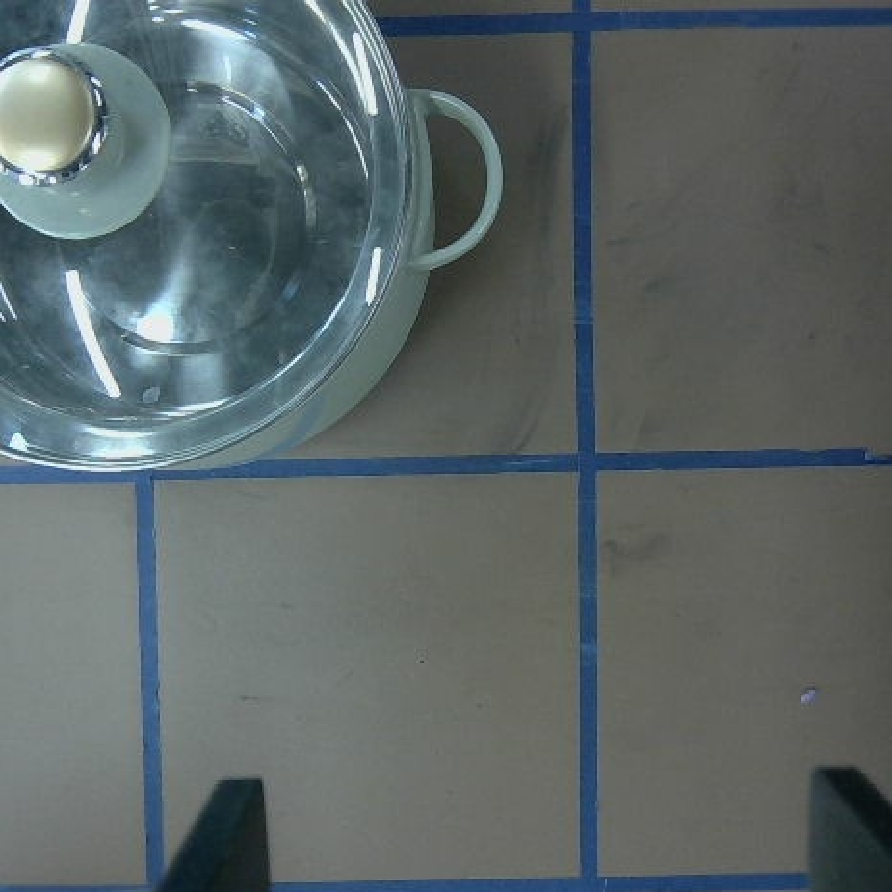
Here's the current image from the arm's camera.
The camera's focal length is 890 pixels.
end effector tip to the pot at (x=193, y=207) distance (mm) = 353
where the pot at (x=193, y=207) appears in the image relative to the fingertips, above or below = above
